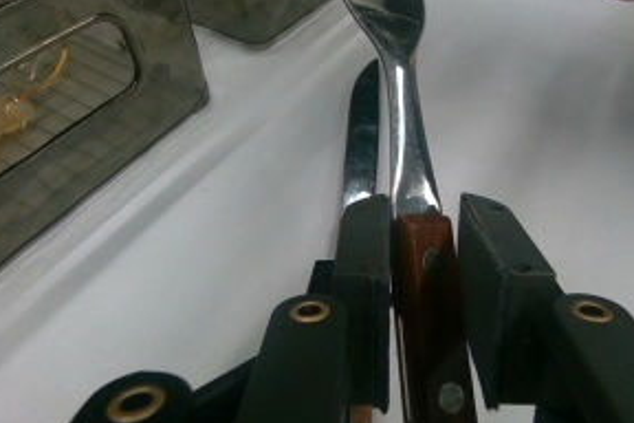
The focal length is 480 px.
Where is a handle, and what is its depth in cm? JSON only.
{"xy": [441, 419], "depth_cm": 7.9}
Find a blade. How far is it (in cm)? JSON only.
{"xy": [359, 172], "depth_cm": 19.8}
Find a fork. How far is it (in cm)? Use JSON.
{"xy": [443, 380], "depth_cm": 8.3}
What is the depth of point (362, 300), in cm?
7.1
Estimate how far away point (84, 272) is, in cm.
16.8
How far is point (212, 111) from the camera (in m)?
0.223
